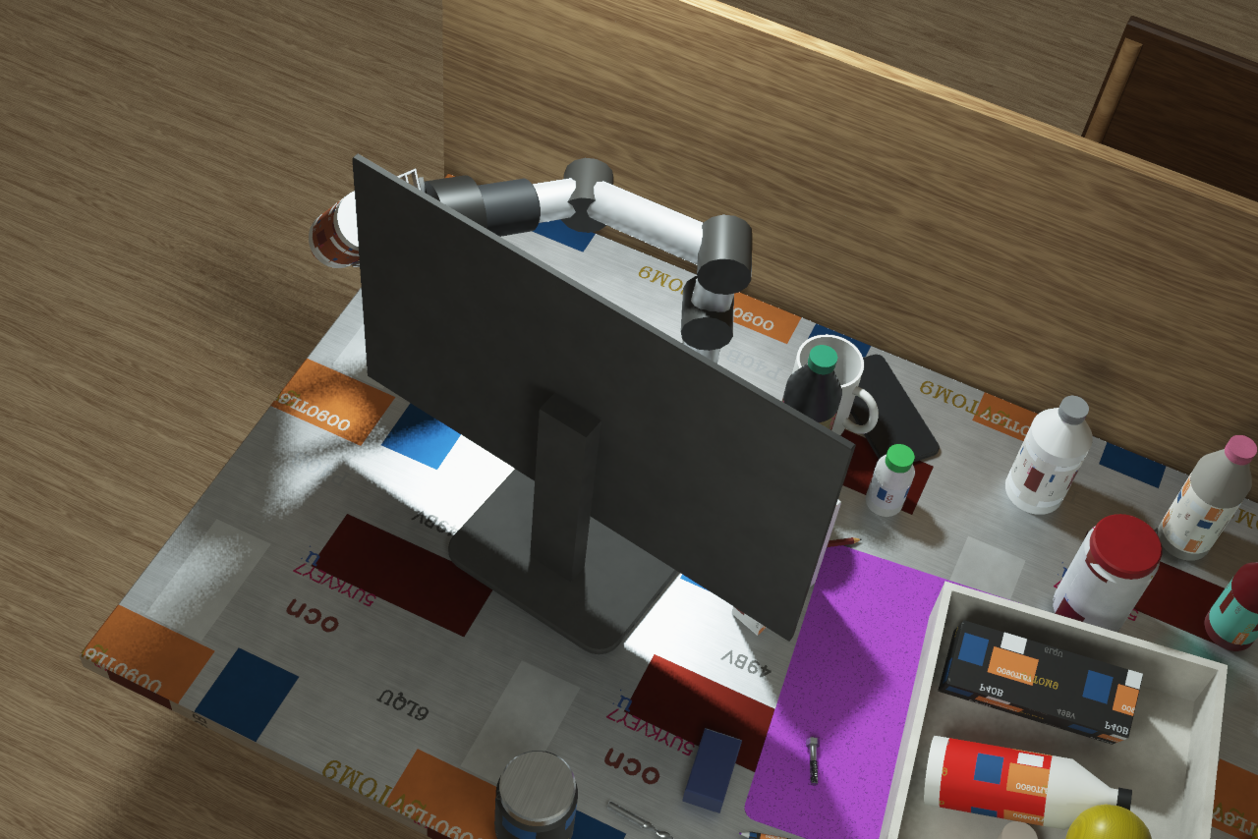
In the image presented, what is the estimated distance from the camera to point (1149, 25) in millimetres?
2592

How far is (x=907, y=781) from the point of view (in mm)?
1665

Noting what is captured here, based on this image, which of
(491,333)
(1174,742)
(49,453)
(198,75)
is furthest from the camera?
(198,75)

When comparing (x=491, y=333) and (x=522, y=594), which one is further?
(x=522, y=594)

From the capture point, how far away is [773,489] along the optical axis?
1.546 m

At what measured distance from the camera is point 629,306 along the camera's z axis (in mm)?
2089

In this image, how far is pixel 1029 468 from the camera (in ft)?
6.252

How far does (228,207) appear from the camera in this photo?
335.7 cm

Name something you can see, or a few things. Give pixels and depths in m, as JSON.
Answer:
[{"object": "jar", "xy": [536, 798], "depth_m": 1.598}]

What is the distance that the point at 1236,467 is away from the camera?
1815 mm

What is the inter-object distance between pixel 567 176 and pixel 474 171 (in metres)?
0.316

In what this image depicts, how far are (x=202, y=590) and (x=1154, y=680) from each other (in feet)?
3.322

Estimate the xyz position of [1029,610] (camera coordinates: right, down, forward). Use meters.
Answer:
(0.419, 0.200, 1.790)

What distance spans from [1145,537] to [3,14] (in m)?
2.802

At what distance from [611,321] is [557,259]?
0.618 m

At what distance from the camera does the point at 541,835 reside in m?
1.606

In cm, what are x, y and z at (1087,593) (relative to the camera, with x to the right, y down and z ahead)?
(48.2, 18.3, 179.9)

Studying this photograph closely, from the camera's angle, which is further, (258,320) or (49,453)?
(258,320)
